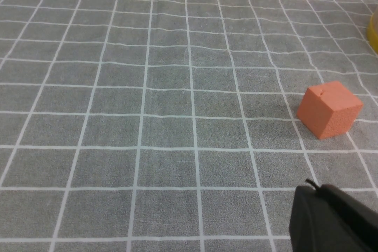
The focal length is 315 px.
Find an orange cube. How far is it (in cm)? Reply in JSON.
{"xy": [328, 109], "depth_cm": 27.3}
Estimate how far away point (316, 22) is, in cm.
46.3
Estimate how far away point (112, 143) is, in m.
0.267
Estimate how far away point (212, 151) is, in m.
0.272
